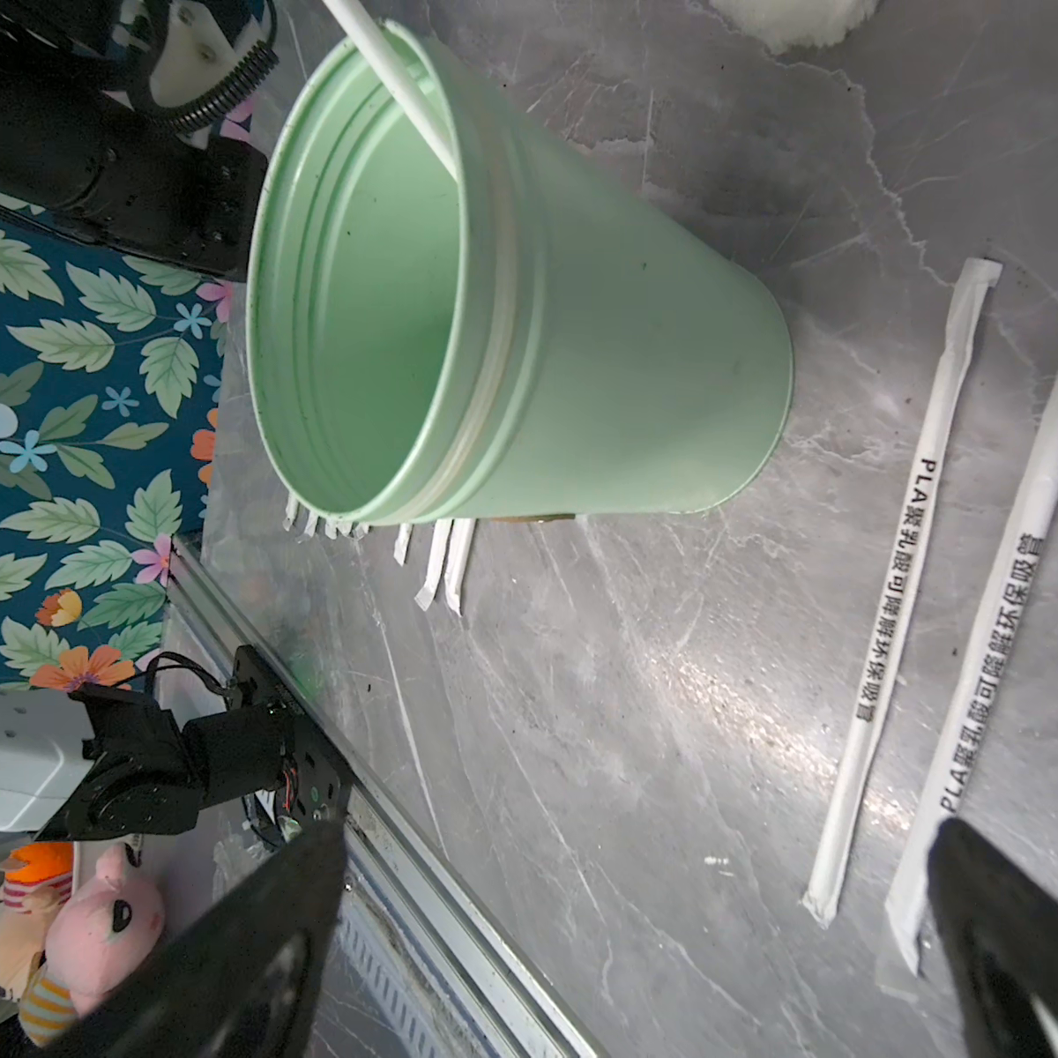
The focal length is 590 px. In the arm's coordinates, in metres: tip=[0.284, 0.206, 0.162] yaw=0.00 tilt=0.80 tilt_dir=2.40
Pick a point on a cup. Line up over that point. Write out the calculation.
Cup: at (569, 368)
Going straight down, the gripper lands at: (873, 685)
Offset right in the picture ≈ -0.034 m
Offset up in the picture ≈ 0.085 m
Picture right, in the arm's axes = (cos(yaw), sin(yaw)) = (cos(0.00), sin(0.00)) = (1.000, 0.000)
Picture up, in the arm's axes = (-sin(yaw), cos(yaw)) = (0.000, 1.000)
Move = offset right · picture right + offset up · picture up = -0.034 · (1.000, 0.000) + 0.085 · (0.000, 1.000) = (-0.034, 0.085) m
Target = tip + move = (0.284, 0.206) + (-0.034, 0.085) = (0.250, 0.291) m
Length of the move = √((-0.034)² + 0.085²) = 0.092 m
Already lined up (within 0.02 m)? 0.092 ≥ 0.02, so no
